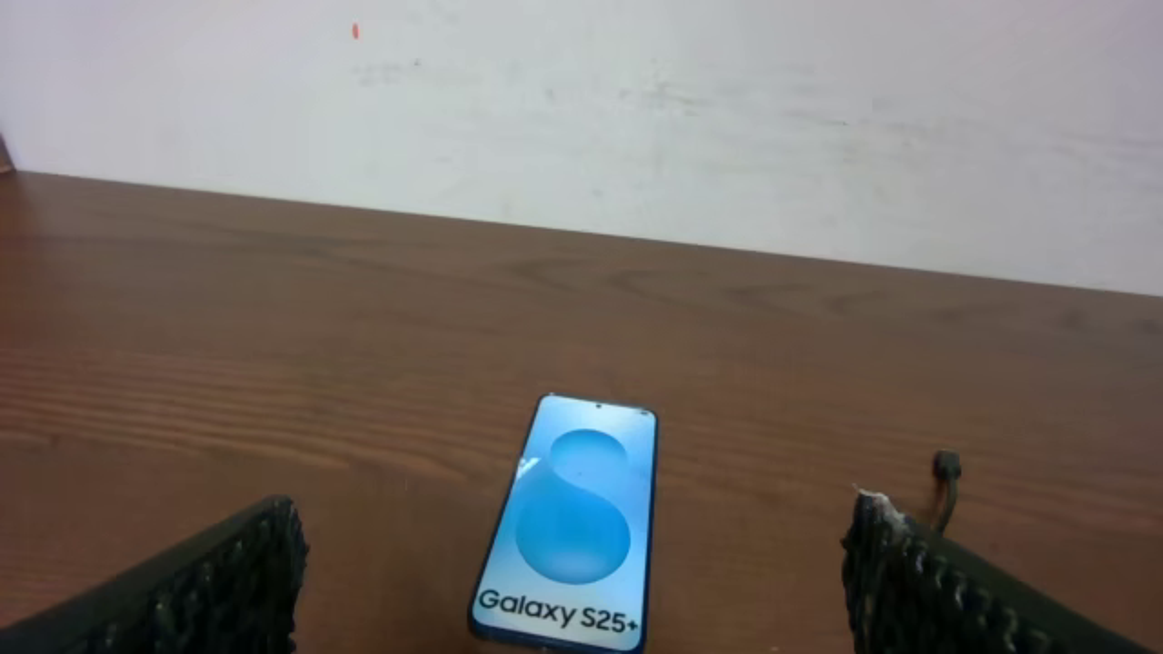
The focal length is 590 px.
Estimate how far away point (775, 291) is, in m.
0.548
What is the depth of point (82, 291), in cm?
41.9
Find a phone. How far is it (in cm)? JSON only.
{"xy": [564, 582], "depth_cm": 25.8}
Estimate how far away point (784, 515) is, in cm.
31.7
